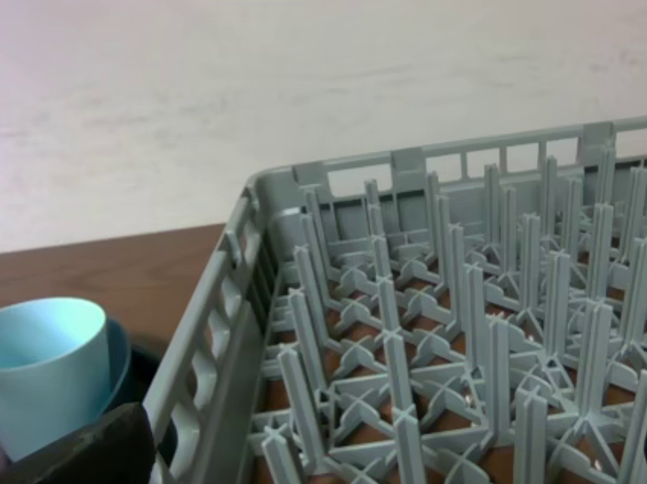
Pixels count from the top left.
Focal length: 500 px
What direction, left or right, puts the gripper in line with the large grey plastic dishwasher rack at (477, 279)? right
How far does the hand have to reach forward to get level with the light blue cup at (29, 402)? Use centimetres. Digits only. 14
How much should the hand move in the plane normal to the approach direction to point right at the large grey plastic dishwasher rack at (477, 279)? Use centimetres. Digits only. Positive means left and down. (-5, 7)
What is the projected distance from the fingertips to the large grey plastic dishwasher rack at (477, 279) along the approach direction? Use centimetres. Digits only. 20
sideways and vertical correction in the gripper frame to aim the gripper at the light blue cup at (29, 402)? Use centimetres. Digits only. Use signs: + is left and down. (20, 11)
